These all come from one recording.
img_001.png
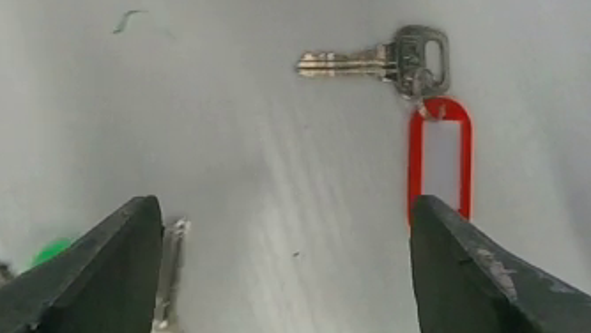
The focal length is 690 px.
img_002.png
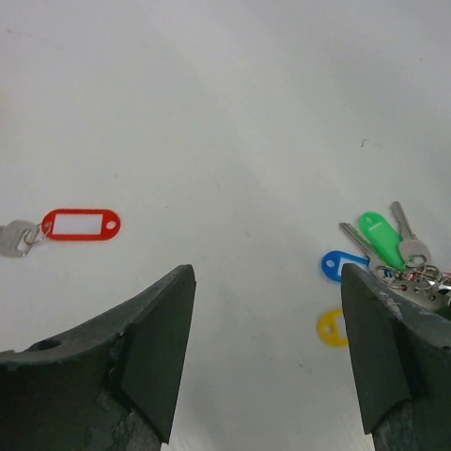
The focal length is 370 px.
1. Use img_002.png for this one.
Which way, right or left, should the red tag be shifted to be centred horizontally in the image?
right
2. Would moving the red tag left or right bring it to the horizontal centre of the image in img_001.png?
left
